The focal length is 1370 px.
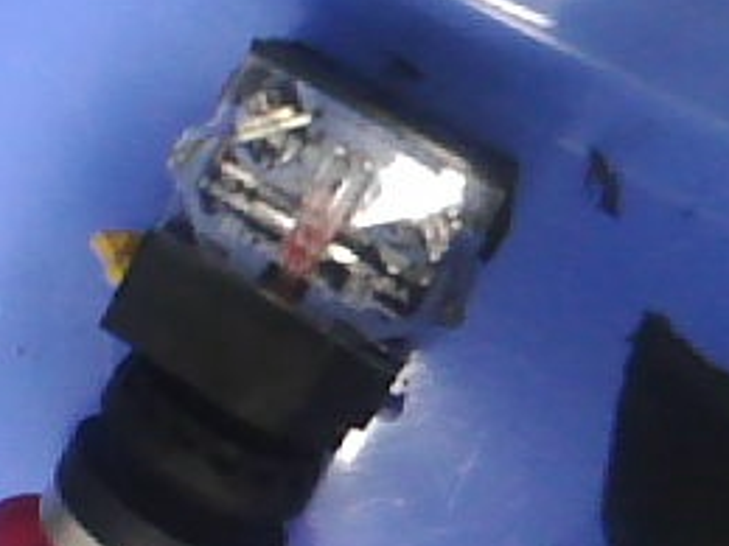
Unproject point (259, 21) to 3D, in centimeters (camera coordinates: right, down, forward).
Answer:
(-1.4, -3.3, 17.9)

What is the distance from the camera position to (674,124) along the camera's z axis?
0.149m

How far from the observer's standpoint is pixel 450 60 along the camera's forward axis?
0.569 ft

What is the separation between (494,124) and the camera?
17.7 centimetres

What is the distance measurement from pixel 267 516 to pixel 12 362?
52 millimetres

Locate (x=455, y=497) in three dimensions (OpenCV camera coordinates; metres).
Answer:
(0.012, 0.029, 0.188)

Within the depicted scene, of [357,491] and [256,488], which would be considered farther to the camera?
[357,491]

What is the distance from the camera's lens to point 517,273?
0.592ft

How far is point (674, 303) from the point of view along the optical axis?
0.584 feet

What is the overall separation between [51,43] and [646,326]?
0.323 ft

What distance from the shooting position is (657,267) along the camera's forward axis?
17.8 centimetres

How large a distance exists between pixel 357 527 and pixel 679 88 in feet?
0.254

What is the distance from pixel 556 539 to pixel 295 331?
0.052 m

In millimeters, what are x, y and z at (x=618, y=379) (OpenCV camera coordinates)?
(31, 13, 181)

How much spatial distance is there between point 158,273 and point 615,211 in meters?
0.058

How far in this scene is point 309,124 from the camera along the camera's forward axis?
0.153 m

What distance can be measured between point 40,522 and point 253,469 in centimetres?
3.0

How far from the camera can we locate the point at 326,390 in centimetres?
15.7

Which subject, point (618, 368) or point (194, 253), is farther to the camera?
point (618, 368)

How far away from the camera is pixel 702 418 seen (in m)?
0.106

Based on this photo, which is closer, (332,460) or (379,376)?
(379,376)
